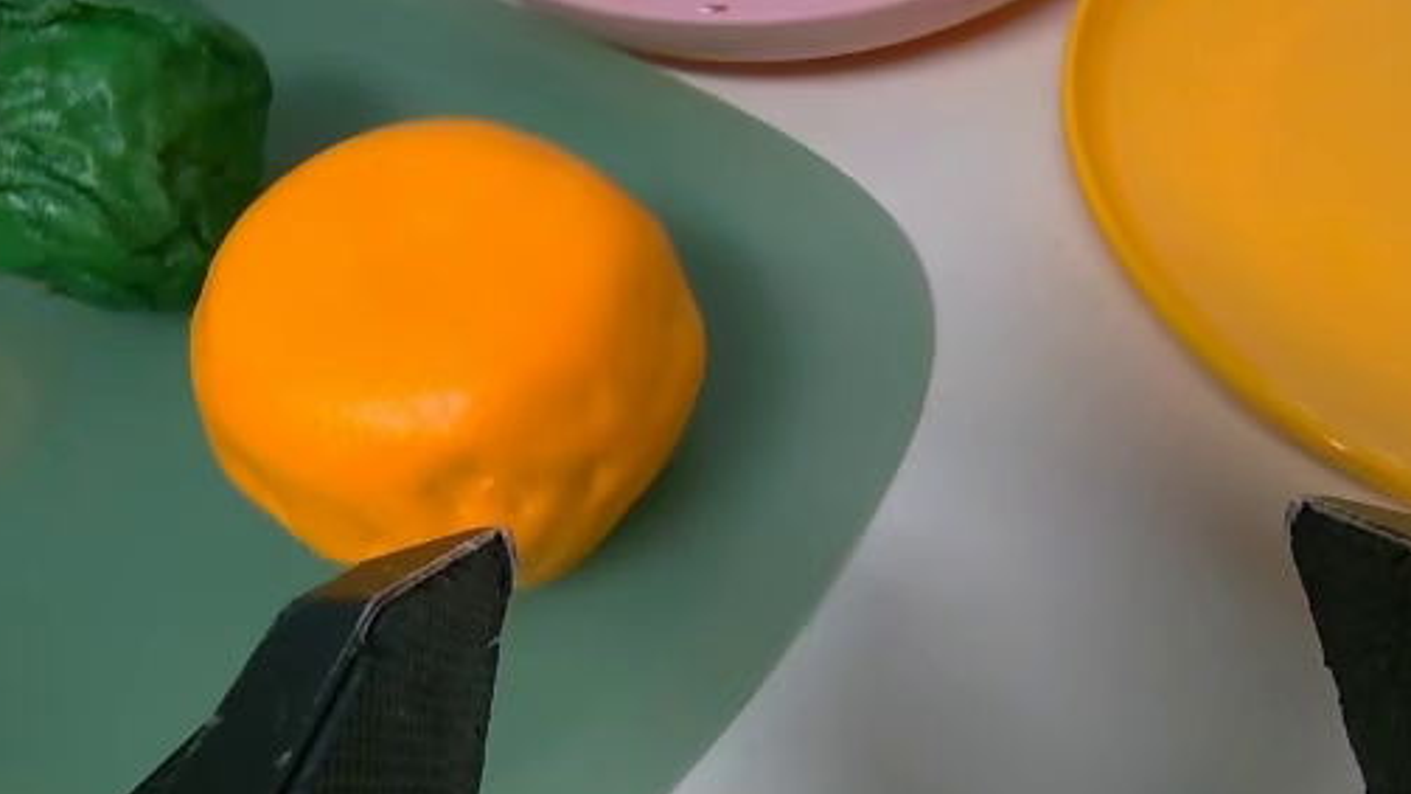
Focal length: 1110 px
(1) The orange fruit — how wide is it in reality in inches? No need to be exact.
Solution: 3 inches.
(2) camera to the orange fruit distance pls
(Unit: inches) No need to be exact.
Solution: 6 inches.
